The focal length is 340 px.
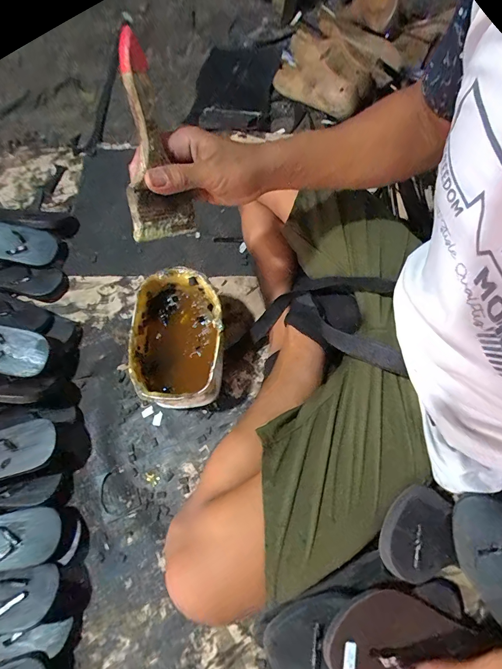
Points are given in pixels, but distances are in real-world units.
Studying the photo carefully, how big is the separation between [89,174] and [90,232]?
0.466ft

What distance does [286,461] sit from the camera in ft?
1.193

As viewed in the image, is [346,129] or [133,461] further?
[133,461]

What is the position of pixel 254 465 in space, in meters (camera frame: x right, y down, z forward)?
(0.004, 0.149, 0.382)

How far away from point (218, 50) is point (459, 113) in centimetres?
81.3

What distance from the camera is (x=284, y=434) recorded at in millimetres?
387

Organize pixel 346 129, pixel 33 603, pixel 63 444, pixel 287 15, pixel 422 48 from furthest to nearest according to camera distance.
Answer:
pixel 287 15 > pixel 422 48 > pixel 63 444 > pixel 33 603 > pixel 346 129

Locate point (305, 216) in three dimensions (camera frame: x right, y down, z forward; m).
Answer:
(0.080, -0.172, 0.494)

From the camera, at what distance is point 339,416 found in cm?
39.5

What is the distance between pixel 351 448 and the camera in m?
0.372

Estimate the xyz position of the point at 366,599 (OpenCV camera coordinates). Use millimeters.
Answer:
(128, 292, 372)

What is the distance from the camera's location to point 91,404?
1.874ft

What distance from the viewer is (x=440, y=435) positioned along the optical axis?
36.4 centimetres

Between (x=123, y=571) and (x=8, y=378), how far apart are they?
33.5 centimetres

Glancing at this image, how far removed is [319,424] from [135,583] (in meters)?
0.357

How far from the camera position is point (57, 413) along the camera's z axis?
54.7 centimetres

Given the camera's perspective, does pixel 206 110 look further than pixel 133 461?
Yes

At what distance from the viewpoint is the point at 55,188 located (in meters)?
0.701

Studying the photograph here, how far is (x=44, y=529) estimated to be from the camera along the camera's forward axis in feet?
1.534

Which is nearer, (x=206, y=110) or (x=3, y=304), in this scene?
(x=3, y=304)

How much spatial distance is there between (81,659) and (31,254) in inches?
25.18

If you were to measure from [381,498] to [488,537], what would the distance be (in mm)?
158

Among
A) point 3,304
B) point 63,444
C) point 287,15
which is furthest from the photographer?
point 287,15
